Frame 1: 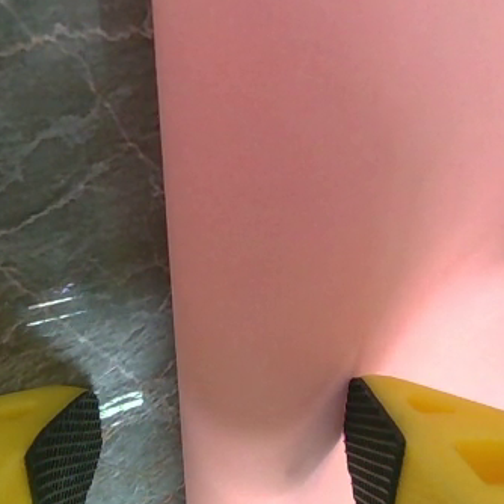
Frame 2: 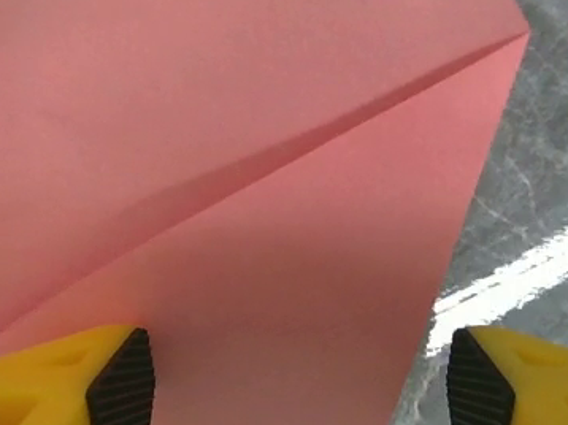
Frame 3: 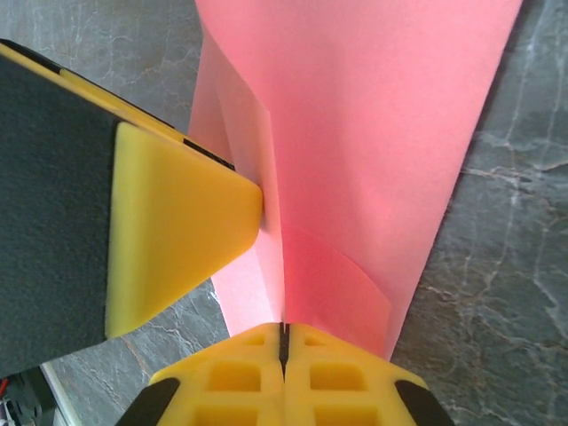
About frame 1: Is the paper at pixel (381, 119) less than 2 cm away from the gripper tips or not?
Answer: no
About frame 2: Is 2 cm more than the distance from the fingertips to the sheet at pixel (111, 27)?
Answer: no
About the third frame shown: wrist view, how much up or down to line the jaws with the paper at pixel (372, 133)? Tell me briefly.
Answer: Target offset 5 cm up.
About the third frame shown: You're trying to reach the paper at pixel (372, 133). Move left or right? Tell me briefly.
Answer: Right.
